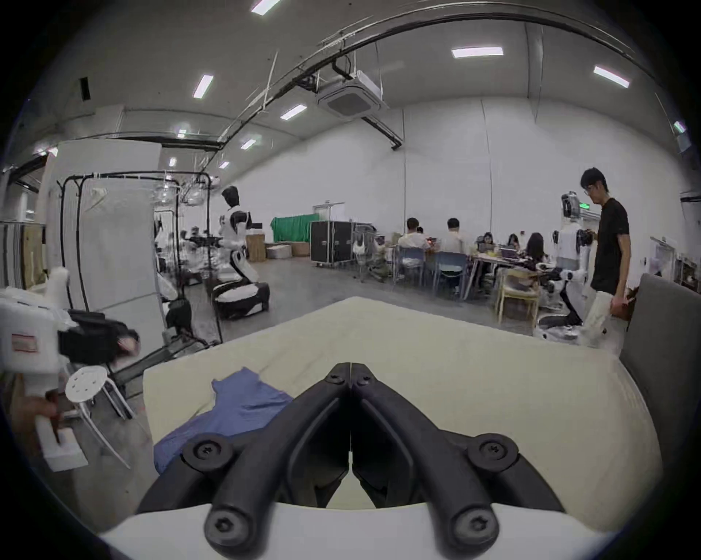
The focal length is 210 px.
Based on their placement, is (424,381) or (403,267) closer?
(424,381)

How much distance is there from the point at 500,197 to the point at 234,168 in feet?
38.553

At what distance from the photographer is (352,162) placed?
6946mm

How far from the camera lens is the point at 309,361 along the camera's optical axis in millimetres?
776

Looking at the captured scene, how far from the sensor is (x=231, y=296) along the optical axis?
6.870 ft

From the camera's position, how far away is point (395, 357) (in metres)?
0.818

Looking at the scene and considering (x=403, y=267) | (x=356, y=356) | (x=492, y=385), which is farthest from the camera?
(x=403, y=267)

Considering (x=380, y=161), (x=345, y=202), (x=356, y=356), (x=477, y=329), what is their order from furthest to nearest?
1. (x=345, y=202)
2. (x=380, y=161)
3. (x=477, y=329)
4. (x=356, y=356)

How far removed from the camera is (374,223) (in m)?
6.883

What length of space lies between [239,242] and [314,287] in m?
1.880

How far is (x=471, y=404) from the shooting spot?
51.7 centimetres

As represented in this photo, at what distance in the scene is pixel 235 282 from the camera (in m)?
2.416

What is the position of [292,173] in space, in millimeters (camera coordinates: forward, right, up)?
(8904, -2780, 5158)

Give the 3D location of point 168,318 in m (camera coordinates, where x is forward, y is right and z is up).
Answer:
(1.476, -1.758, -0.365)

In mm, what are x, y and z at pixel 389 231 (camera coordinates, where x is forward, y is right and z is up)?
(6605, 1270, 1602)

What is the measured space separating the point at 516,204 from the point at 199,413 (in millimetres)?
6466

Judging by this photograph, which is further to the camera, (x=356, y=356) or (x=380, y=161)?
(x=380, y=161)

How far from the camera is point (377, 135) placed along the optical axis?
6.108m

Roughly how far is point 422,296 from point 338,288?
1.480 m

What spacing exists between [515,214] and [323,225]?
519.6cm

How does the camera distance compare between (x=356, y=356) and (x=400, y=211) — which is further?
(x=400, y=211)

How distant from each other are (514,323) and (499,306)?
39.7 cm

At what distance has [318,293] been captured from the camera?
3447 mm
